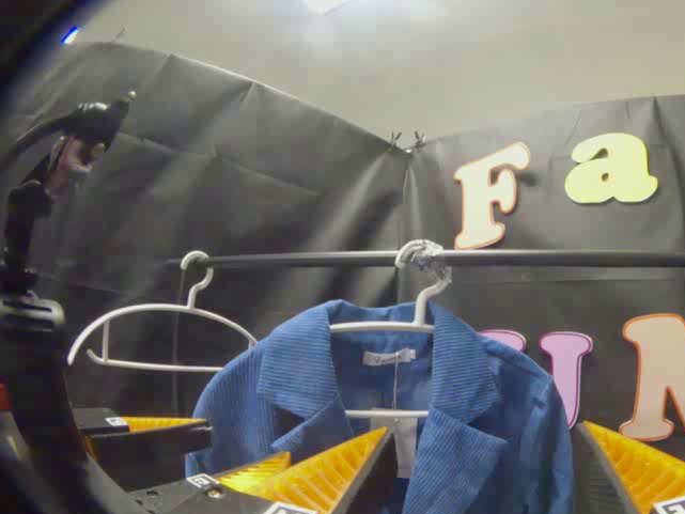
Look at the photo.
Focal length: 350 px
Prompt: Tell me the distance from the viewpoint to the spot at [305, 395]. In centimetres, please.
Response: Depth: 24.8 centimetres.

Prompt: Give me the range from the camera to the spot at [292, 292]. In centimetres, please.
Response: 84.9 centimetres from the camera.

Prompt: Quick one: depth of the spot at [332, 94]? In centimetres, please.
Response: Its depth is about 127.7 centimetres.

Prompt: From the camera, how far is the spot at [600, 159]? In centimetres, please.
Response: Approximately 65.5 centimetres.

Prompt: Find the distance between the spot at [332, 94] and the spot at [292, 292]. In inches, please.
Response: Approximately 37.2 inches.

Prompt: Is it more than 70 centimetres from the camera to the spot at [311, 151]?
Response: yes

